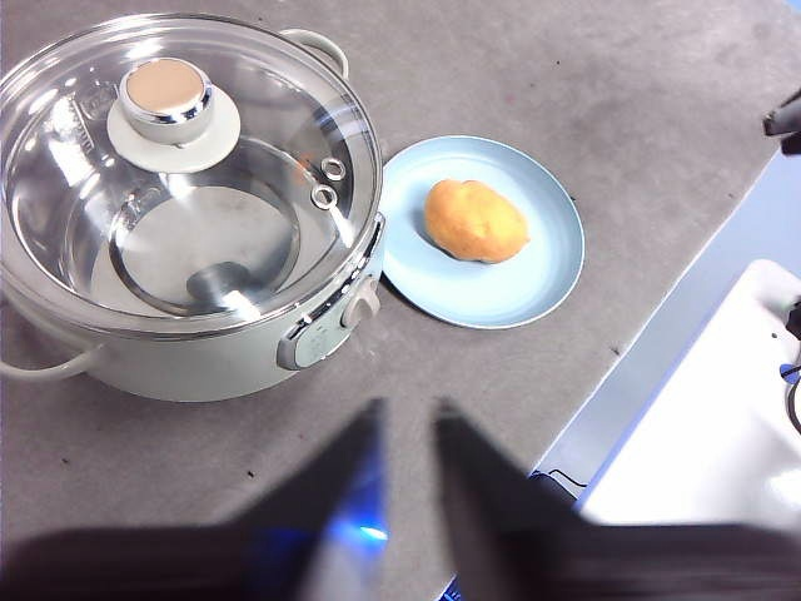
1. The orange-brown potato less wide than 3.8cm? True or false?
False
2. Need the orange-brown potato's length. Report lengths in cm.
9
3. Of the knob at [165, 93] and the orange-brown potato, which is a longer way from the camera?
orange-brown potato
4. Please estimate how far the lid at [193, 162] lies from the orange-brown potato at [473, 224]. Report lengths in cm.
23
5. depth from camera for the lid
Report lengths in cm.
31
